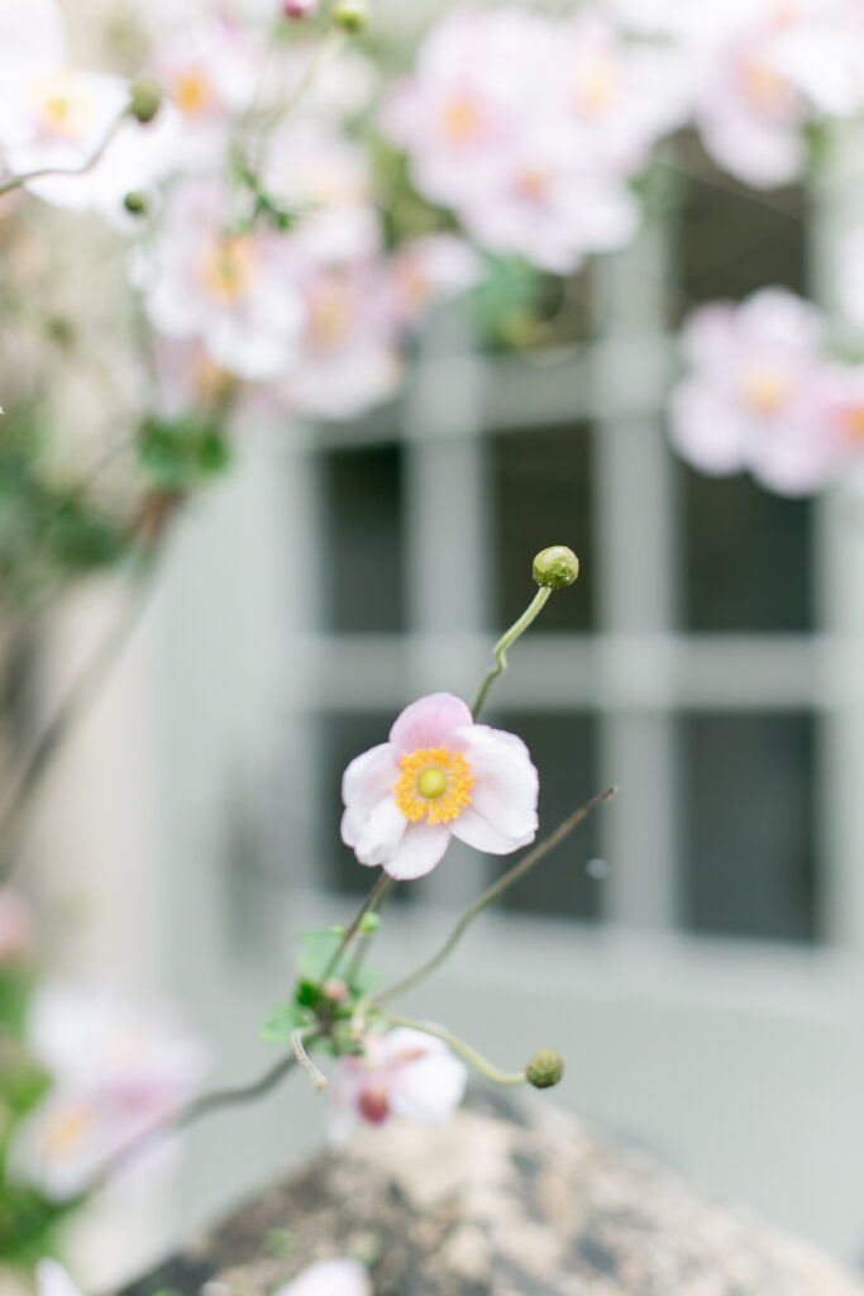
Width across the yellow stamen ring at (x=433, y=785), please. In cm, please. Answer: 2.3 centimetres
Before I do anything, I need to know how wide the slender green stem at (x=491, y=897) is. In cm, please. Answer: 0.3 centimetres
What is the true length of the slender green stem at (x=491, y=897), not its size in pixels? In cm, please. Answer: 9.5 centimetres
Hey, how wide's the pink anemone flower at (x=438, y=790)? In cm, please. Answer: 5.4 centimetres
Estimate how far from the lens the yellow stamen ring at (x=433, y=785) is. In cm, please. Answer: 50.6 centimetres
